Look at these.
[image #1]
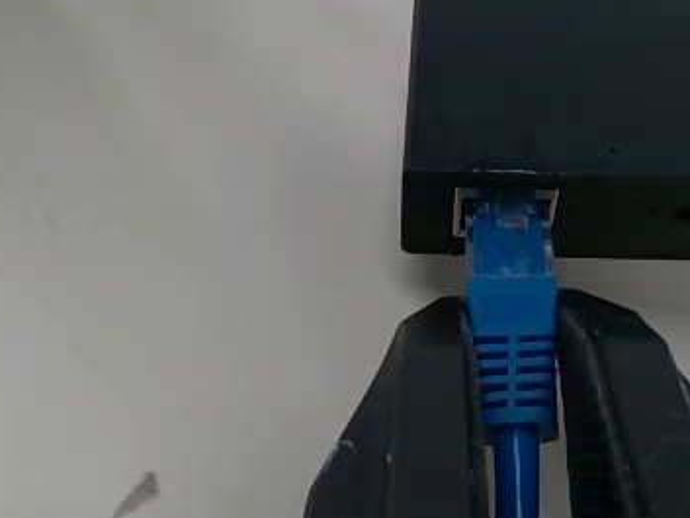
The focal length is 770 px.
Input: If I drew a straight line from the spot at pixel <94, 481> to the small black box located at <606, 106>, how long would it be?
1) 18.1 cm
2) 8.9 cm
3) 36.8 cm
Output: 2
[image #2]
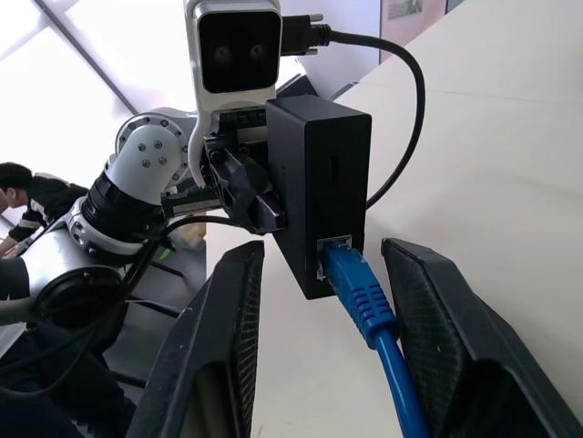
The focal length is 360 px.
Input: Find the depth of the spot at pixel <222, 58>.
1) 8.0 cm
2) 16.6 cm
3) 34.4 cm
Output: 2
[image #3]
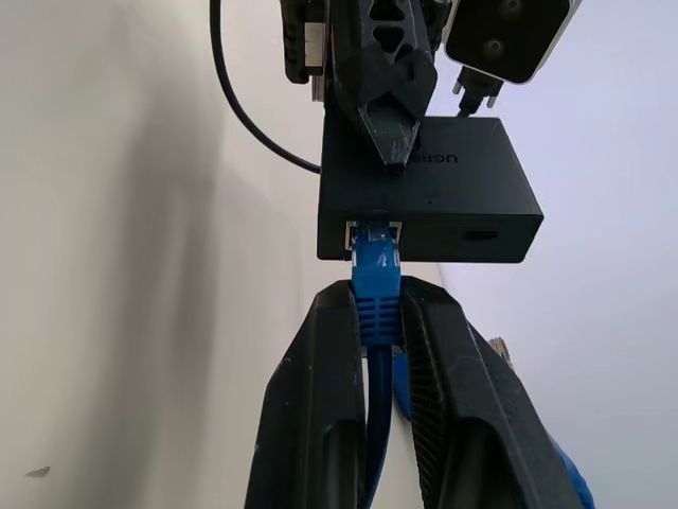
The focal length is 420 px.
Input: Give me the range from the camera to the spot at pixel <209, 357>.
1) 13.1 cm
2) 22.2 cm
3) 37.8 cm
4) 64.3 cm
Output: 2
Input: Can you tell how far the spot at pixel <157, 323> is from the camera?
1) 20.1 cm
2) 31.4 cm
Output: 1
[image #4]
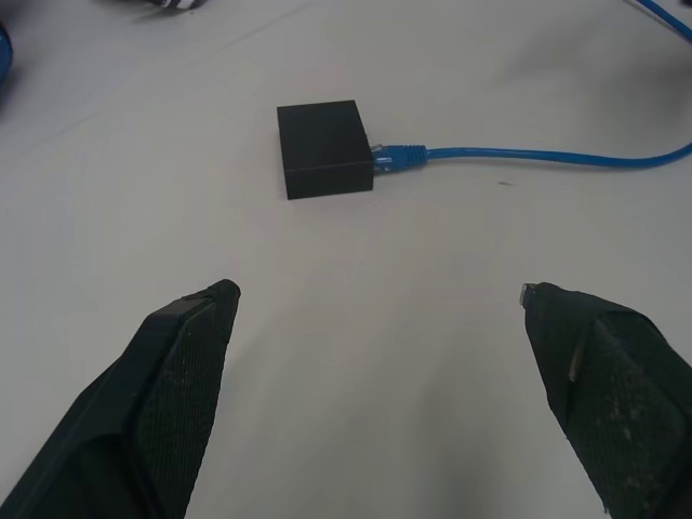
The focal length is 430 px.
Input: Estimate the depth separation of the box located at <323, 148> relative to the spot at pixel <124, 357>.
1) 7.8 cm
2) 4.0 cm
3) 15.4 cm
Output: 3
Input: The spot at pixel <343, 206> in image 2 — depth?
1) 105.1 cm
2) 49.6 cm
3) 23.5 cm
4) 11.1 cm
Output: 4
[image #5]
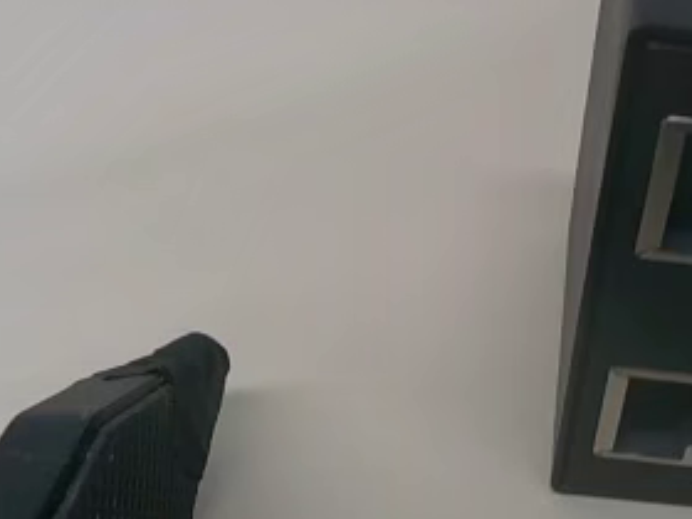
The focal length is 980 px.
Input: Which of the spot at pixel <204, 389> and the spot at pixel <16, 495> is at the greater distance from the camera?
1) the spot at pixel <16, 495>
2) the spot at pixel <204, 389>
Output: 2
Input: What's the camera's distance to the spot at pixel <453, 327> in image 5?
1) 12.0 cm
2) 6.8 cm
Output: 1
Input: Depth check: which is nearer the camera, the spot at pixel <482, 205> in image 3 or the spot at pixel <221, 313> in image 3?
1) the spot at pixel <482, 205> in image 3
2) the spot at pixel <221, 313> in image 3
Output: 1
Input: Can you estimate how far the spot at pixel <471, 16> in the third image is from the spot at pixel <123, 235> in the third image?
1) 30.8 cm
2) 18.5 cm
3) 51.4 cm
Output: 2
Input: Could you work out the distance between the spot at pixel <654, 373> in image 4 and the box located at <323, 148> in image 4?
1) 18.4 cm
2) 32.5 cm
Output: 1
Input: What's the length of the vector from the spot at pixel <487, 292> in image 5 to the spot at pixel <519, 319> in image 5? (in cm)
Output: 0.6 cm.
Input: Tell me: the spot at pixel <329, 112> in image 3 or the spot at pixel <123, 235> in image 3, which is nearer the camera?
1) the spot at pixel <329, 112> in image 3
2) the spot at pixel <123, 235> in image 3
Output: 1
